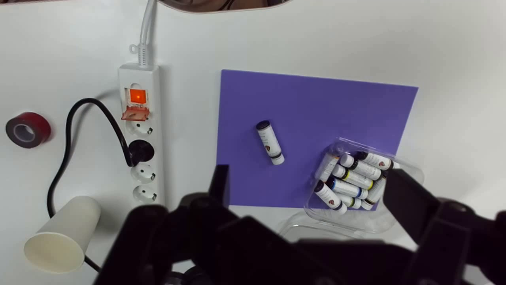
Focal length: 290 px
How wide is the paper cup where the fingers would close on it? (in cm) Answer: 8.5
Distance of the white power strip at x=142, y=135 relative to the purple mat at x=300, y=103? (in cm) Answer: 25.9
